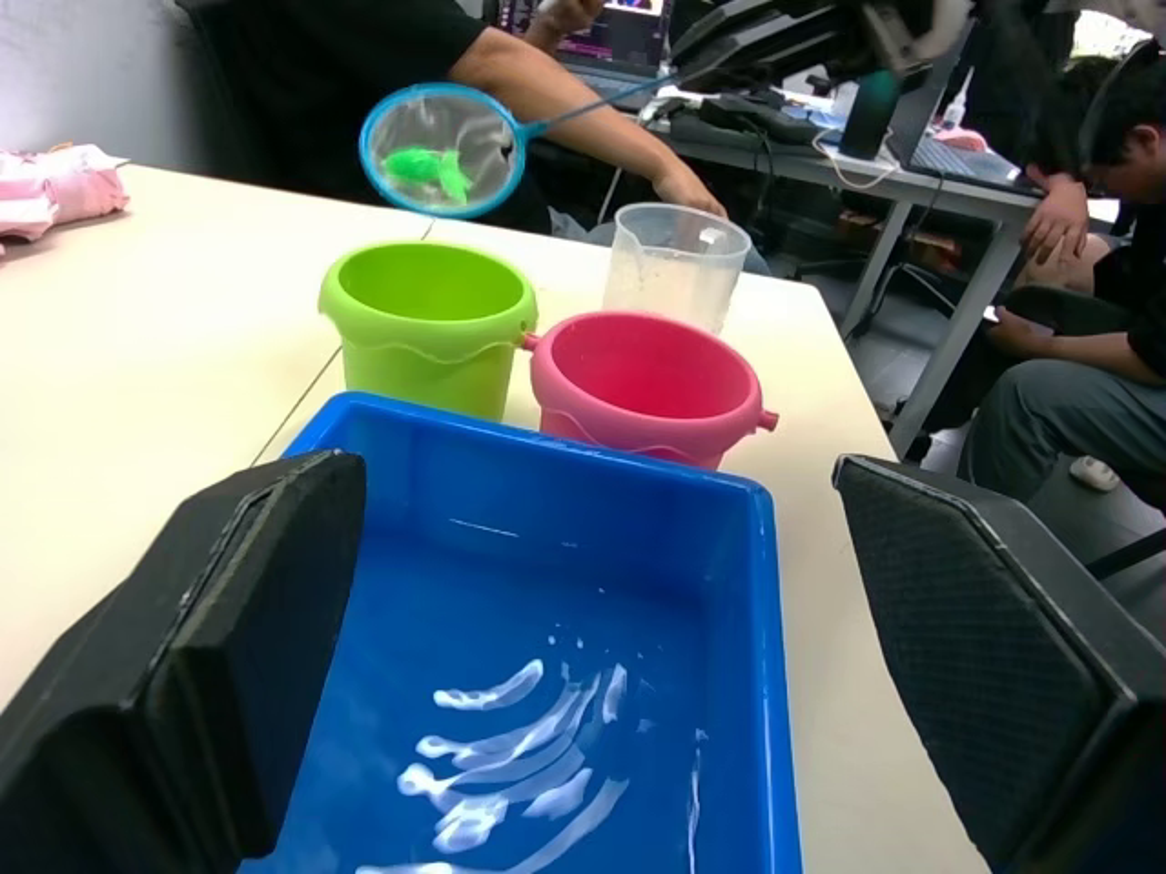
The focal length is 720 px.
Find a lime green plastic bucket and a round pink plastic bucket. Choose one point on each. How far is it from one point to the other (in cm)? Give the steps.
Lime green plastic bucket: pixel (470, 301), depth ≈ 42.6 cm
Round pink plastic bucket: pixel (642, 383), depth ≈ 39.5 cm
Difference in the image plane ≈ 11.2 cm
Depth difference = 42.6 - 39.5 = 3.1 cm
Total distance = sqrt(difference in the image plane^2 + depth difference^2) = sqrt(11.2^2 + 3.1^2) = 11.6 cm
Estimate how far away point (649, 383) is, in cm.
39.5
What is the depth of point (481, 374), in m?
0.359
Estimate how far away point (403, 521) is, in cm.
32.9
